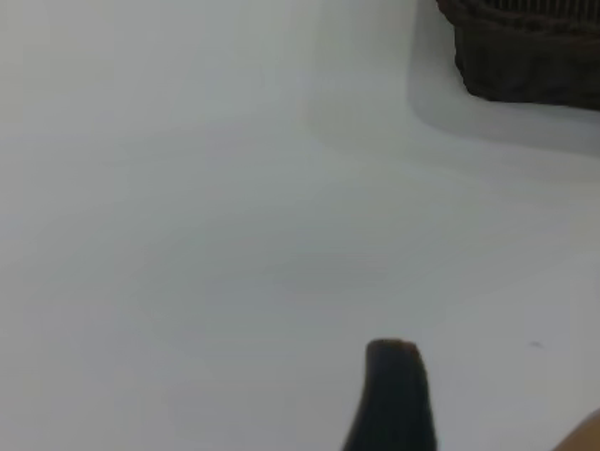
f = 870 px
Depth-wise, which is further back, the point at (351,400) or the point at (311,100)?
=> the point at (311,100)
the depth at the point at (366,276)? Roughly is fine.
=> ~50 centimeters
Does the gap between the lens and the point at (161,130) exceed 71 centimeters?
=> no
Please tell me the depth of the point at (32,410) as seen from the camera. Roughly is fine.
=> ~48 centimeters
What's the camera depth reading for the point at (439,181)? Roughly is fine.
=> ~52 centimeters
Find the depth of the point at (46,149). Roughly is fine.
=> ~55 centimeters
